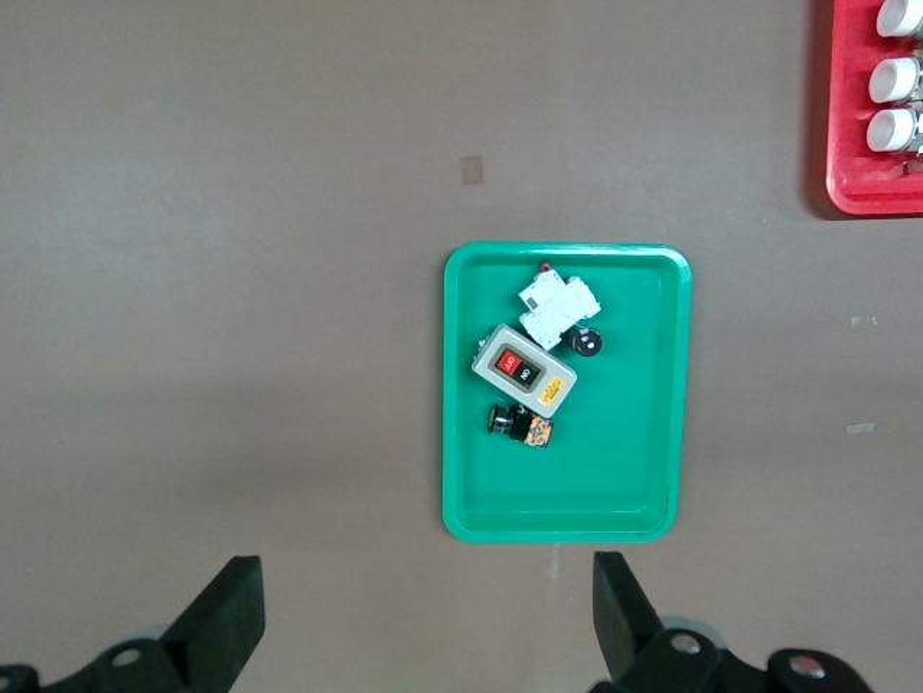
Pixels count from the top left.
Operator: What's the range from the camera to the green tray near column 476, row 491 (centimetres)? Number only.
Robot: 63.9
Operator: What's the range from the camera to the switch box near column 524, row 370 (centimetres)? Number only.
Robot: 56.9
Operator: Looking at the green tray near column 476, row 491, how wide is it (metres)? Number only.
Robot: 0.266
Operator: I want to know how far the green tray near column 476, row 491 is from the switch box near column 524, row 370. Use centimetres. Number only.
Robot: 16.4
